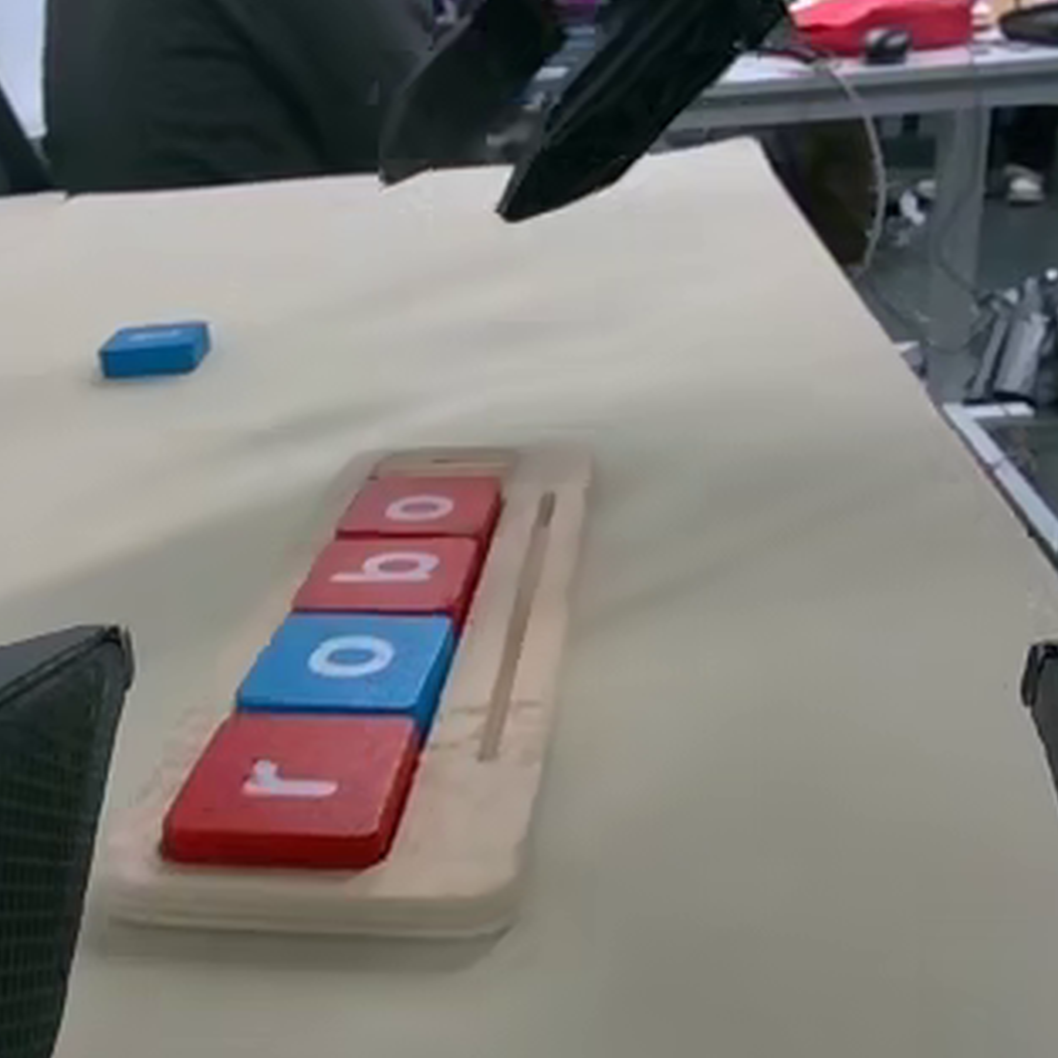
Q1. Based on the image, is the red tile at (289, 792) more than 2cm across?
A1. yes

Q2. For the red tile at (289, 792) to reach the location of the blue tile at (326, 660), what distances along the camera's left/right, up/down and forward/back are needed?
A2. 0.1cm to the right, 1.7cm up, 3.5cm forward

